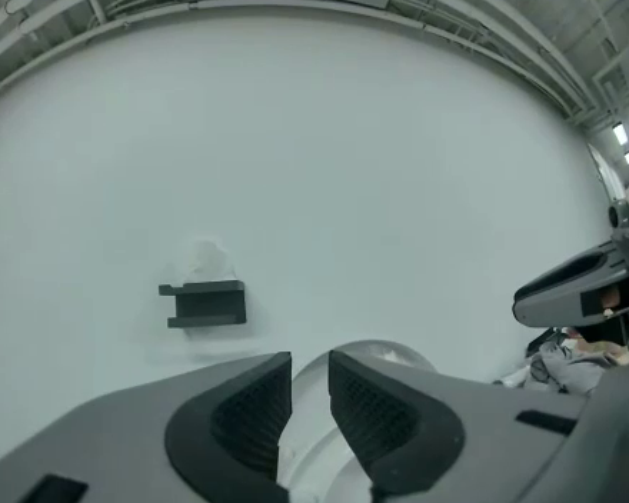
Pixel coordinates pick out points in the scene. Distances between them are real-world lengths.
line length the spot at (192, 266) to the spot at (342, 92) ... 78.7 cm.
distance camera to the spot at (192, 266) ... 40.4 cm.
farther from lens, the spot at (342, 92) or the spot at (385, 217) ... The spot at (342, 92).
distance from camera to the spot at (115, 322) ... 41.3 cm.
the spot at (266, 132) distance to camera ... 60.2 cm.
